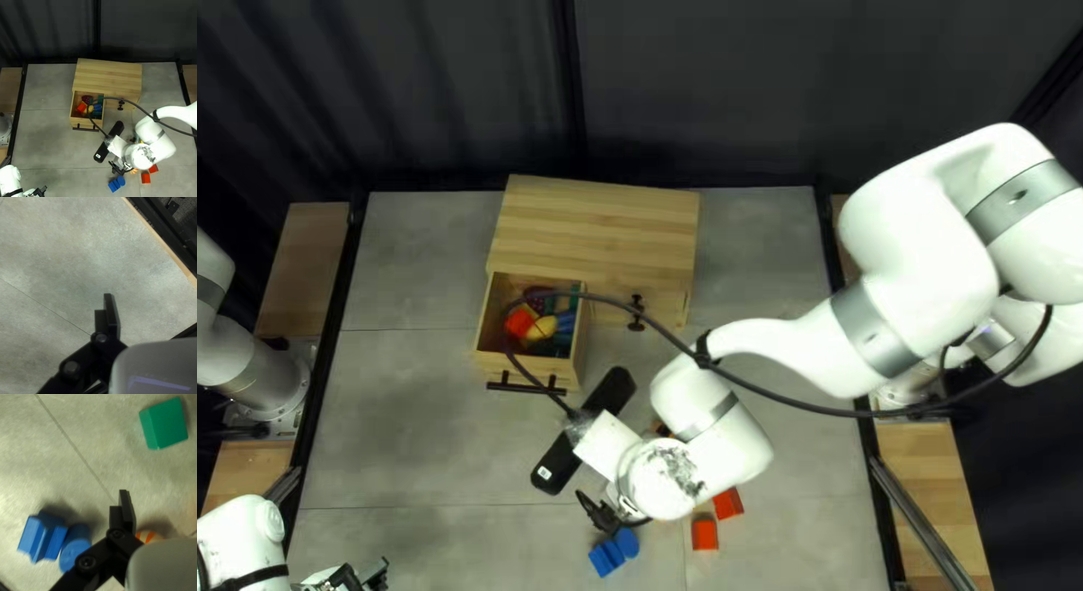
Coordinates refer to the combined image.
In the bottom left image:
What's the depth of the blue ridged block at (40, 535) in this frame?
Answer:
I'd say 0.203 meters.
How far back from the lens is the surface at (42, 421)?
Answer:
Roughly 0.208 meters from the viewpoint.
The green block at (165, 424) is less than 0.1 meters from camera, true? Reply YES or NO.
Answer:
NO.
Estimate depth: the surface at (22, 418).
Answer:
About 0.206 meters.
Judging by depth only, is the surface at (83, 402) nearer to the viewer than the surface at (178, 558)? Reply YES or NO.
Answer:
NO.
Work out how far the surface at (147, 520) is from the camera's viewpoint.
Answer:
The camera is 0.245 meters from the surface at (147, 520).
Distance of the surface at (42, 524) from the lens?
Answer:
About 0.203 meters.
What depth does the camera see the surface at (144, 415) at?
Answer:
0.198 meters.
